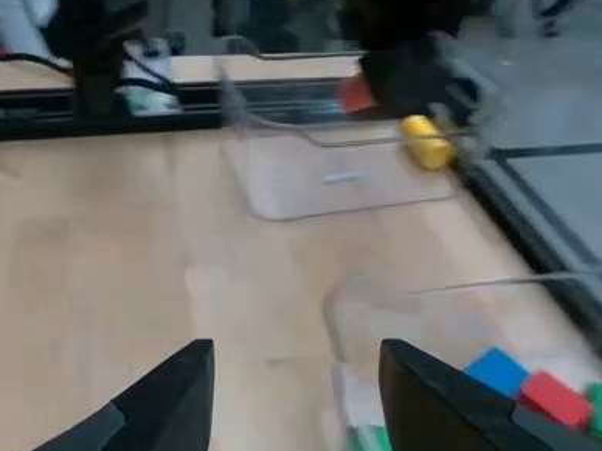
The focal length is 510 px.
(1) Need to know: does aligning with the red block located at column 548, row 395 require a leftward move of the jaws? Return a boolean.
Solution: false
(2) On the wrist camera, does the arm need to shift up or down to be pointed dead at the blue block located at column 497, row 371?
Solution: down
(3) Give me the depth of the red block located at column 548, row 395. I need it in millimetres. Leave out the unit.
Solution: 328
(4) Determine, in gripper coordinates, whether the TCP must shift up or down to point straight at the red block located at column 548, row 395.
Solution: down
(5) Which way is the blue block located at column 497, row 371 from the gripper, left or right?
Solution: right
